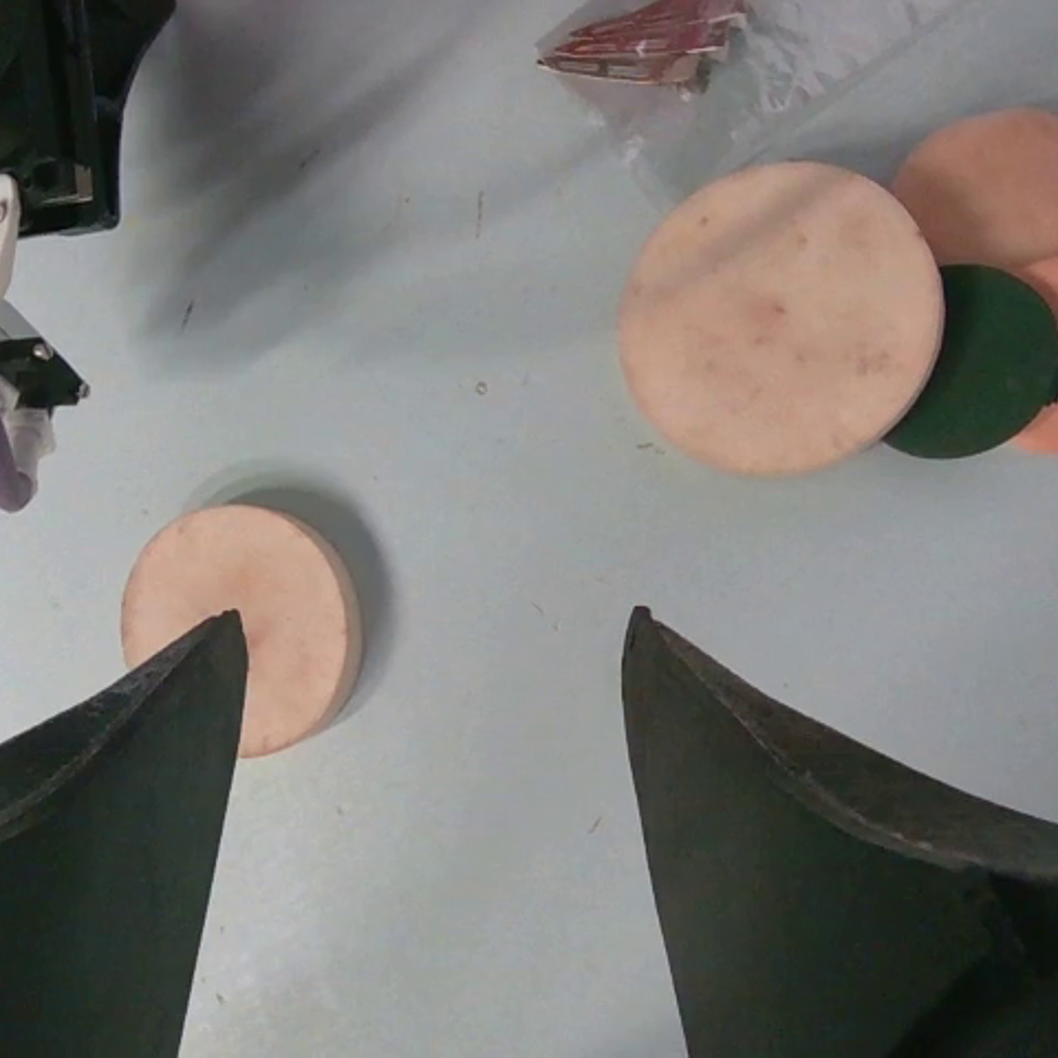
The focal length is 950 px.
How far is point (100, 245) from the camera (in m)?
0.360
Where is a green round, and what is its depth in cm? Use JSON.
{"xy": [992, 386], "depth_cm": 24.9}
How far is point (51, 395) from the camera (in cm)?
29.1
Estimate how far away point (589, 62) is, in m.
0.302
